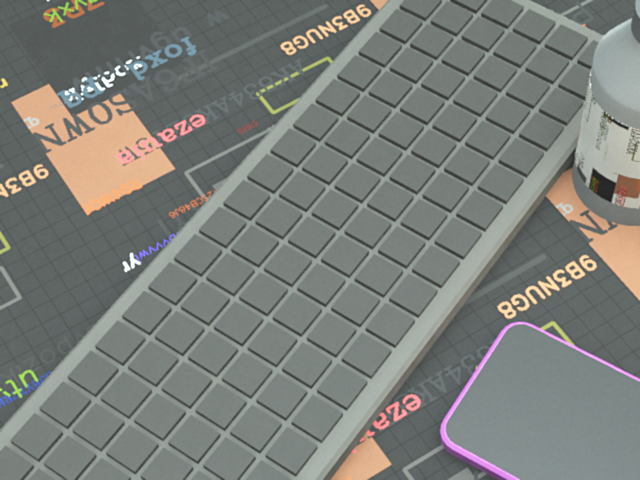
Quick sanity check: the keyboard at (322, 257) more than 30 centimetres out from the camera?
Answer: yes
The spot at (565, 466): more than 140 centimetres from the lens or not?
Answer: no
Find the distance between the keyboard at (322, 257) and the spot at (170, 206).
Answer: 8.8 centimetres
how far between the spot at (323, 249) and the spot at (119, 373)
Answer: 11.1 centimetres
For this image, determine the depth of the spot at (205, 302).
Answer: 68.8 centimetres
